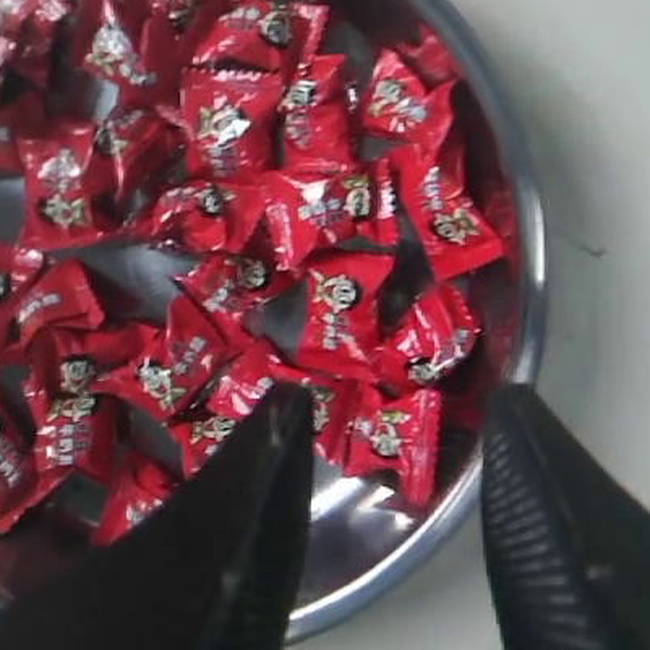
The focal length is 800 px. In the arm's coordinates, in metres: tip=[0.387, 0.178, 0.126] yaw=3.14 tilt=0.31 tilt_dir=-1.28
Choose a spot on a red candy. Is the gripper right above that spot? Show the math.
Red candy: at (393, 431)
Where the gripper would land: (433, 310)
Offset right in the picture: about -0.011 m
Offset up in the picture: about -0.034 m
Picture right, in the arm's axes = (cos(yaw), sin(yaw)) = (cos(3.14), sin(3.14)) = (-1.000, 0.002)
Picture up, in the arm's axes = (-sin(yaw), cos(yaw)) = (-0.002, -1.000)
Move = offset right * picture right + offset up * picture up = -0.011 * (-1.000, 0.002) + (-0.034) * (-0.002, -1.000) = (0.011, 0.034) m
Goal = tip + move = (0.387, 0.178) + (0.011, 0.034) = (0.398, 0.212) m
Distance to move = sqrt(0.011^2 + 0.034^2) = 0.036 m
Lined up (within 0.02 m)? 0.036 >= 0.02, so no
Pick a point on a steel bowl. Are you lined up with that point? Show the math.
Steel bowl: at (370, 540)
Where the gripper would land: (433, 310)
Offset right in the picture: about -0.018 m
Offset up in the picture: about -0.070 m
Picture right, in the arm's axes = (cos(yaw), sin(yaw)) = (cos(3.14), sin(3.14)) = (-1.000, 0.002)
Picture up, in the arm's axes = (-sin(yaw), cos(yaw)) = (-0.002, -1.000)
Move = offset right * picture right + offset up * picture up = -0.018 * (-1.000, 0.002) + (-0.070) * (-0.002, -1.000) = (0.018, 0.070) m
Goal = tip + move = (0.387, 0.178) + (0.018, 0.070) = (0.405, 0.248) m
Distance to move = sqrt(0.018^2 + 0.070^2) = 0.072 m
Lined up (within 0.02 m)? 0.072 >= 0.02, so no
